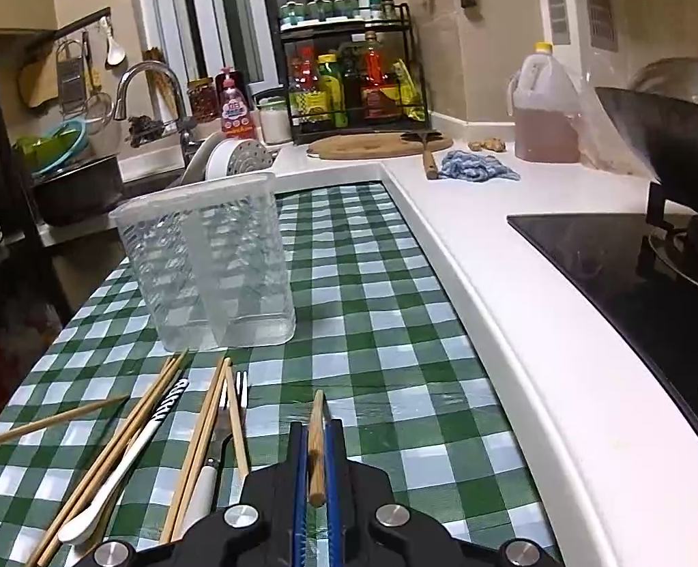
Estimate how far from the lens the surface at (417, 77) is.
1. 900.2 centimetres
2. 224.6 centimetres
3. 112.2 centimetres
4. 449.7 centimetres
3
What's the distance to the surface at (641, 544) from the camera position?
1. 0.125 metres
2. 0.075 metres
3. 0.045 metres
1
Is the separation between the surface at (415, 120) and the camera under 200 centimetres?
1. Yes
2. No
1
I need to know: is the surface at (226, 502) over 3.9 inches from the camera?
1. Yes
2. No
1
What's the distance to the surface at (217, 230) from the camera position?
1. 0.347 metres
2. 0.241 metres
1
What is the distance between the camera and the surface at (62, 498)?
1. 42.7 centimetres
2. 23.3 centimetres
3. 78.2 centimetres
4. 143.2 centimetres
2
